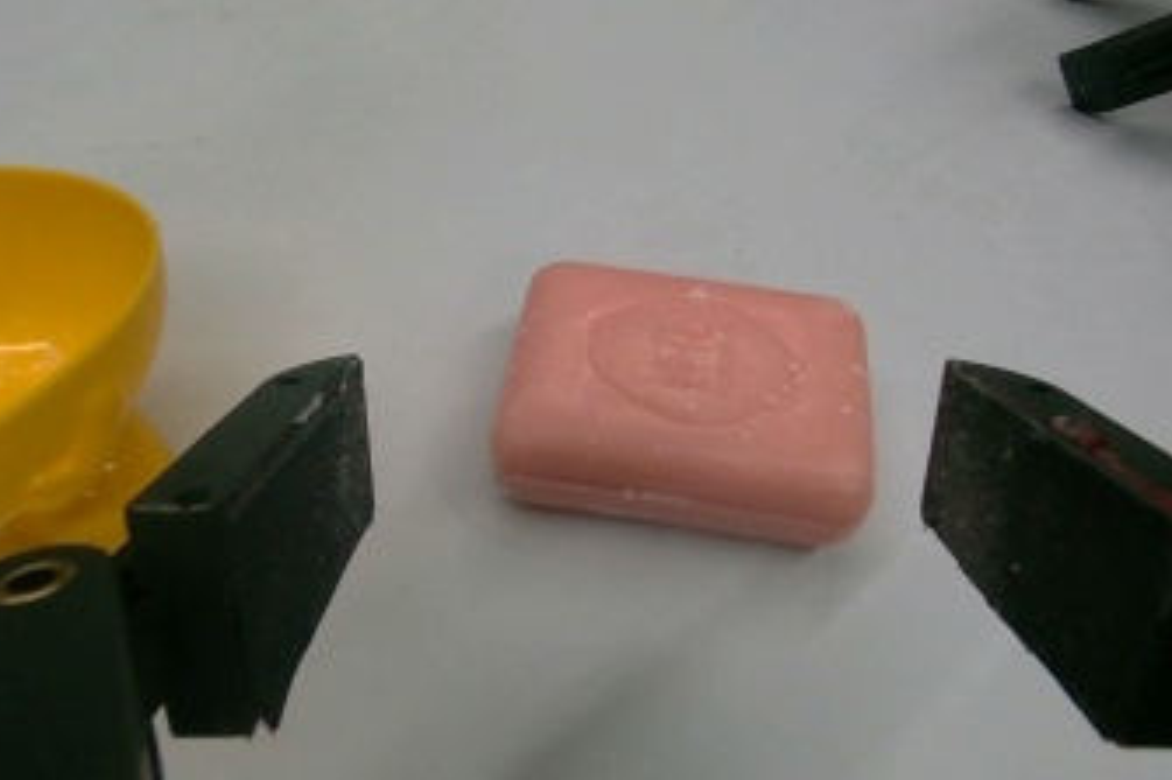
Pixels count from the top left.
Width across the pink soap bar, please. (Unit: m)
0.073
